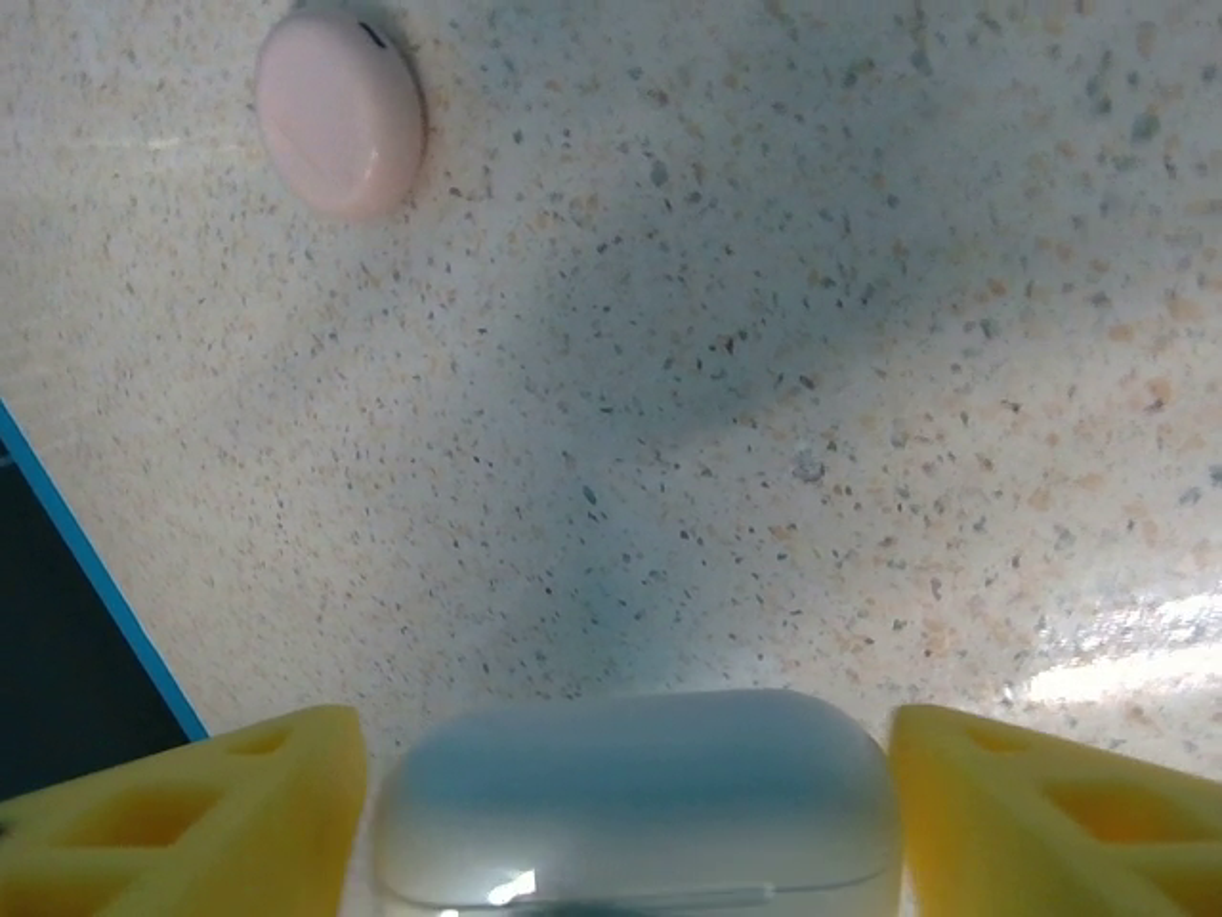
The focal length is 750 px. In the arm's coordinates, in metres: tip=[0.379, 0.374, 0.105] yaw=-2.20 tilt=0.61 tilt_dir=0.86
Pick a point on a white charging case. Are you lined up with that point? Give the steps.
White charging case: at (732, 803)
Spot straight below the gripper: (624, 743)
Error right in the picture ≈ 0.018 m
Error up in the picture ≈ 0.007 m, after correcting for the viewing angle (in raw pixels, the point is below the landing spot)
Picture right, in the arm's axes = (cos(yaw), sin(yaw)) = (cos(-2.20), sin(-2.20)) = (-0.589, -0.808)
Picture up, in the arm's axes = (-sin(yaw), cos(yaw)) = (0.808, -0.589)
Move = error right × picture right + error up × picture up = 0.018 × (-0.589, -0.808) + 0.007 × (0.808, -0.589) = (-0.005, -0.019) m
New position = tip + move = (0.379, 0.374) + (-0.005, -0.019) = (0.374, 0.355) m
Distance to move = √((-0.005)² + (-0.019)²) = 0.01965 m
Lined up (within 0.02 m)? 0.01965 < 0.02, so yes
